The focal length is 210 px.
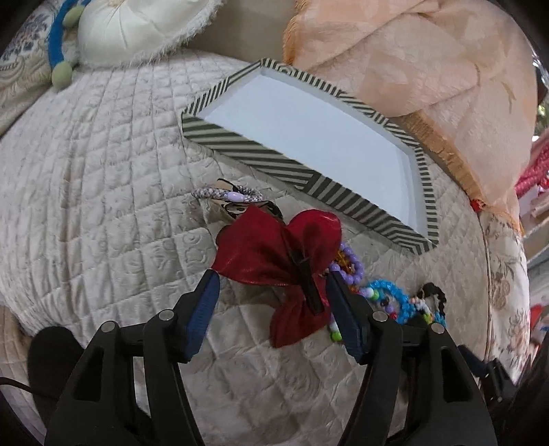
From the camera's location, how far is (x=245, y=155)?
200 mm

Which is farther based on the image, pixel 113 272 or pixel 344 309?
pixel 113 272

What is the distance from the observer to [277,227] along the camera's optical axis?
116 mm

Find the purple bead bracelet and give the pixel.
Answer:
(347, 264)

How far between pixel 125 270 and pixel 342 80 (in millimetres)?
456

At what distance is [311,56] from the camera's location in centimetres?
31.1

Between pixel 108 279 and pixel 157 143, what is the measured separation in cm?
15.0

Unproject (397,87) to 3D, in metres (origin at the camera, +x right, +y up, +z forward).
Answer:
(0.244, 0.266, 0.291)

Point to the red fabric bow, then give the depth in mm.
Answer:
[275, 254], 114 mm

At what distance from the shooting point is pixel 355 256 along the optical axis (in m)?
0.186

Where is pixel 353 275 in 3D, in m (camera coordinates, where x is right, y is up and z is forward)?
(0.071, -0.043, 0.170)

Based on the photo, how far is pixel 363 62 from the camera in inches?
11.61

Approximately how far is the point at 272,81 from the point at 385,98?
223 mm

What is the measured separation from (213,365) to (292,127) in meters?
0.276

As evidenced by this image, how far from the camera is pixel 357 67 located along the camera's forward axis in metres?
0.307

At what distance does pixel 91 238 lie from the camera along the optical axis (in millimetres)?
135

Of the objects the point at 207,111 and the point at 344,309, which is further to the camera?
the point at 207,111

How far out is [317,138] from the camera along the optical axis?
0.262 metres

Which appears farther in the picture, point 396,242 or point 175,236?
point 396,242
